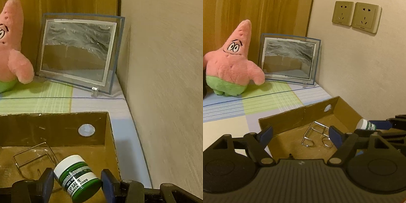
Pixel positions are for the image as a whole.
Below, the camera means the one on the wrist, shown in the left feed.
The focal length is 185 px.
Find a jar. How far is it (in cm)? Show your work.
Pixel: (77, 179)
Opposite edges: (63, 159), (91, 197)
Apparent size = sqrt((91 - 63)^2 + (197 - 159)^2) = 47 px
Physical size ≈ 3.5 cm
Depth = focal length * physical size / apparent size = 185 * 3.5 / 47 = 13.8 cm
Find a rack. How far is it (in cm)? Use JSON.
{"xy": [33, 158], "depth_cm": 27.7}
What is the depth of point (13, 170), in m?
0.258
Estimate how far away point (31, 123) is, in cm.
26.5
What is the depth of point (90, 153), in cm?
28.0
